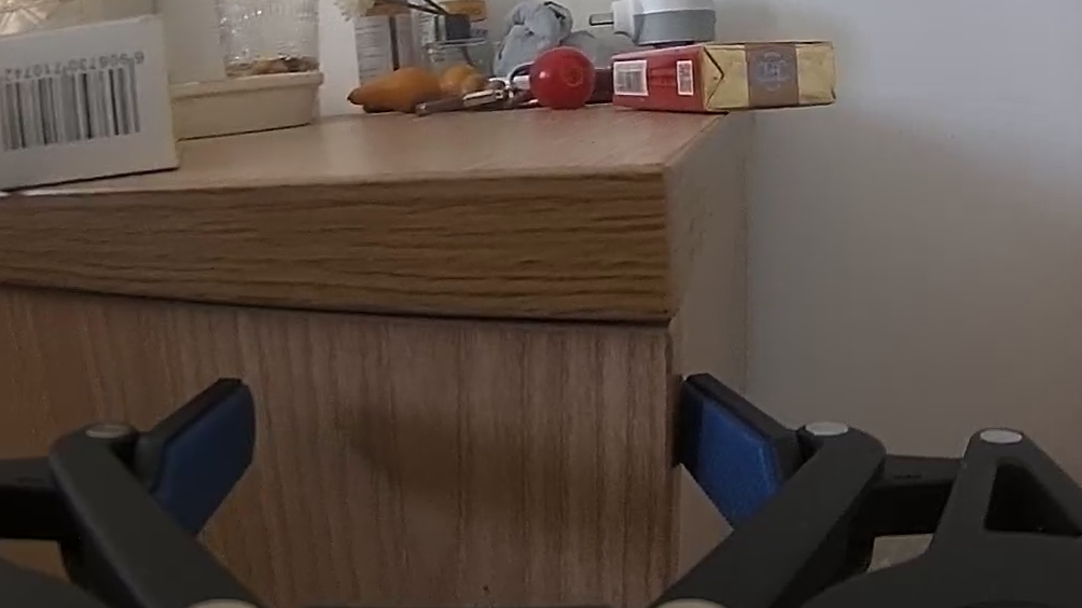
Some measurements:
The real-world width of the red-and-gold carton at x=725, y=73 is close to 2.2 cm.
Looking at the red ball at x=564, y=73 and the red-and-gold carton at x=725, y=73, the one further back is the red ball.
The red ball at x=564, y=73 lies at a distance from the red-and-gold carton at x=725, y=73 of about 12.9 cm.
